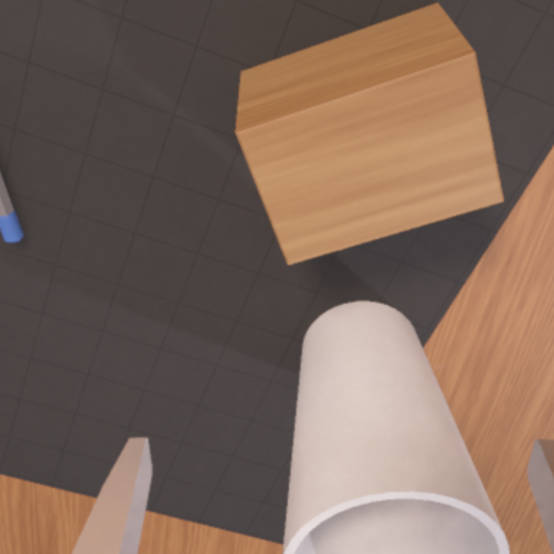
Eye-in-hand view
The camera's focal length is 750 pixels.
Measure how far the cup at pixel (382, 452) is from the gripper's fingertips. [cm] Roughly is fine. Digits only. 9
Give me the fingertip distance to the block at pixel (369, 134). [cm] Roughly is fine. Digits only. 11
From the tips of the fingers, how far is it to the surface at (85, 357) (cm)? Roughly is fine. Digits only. 21
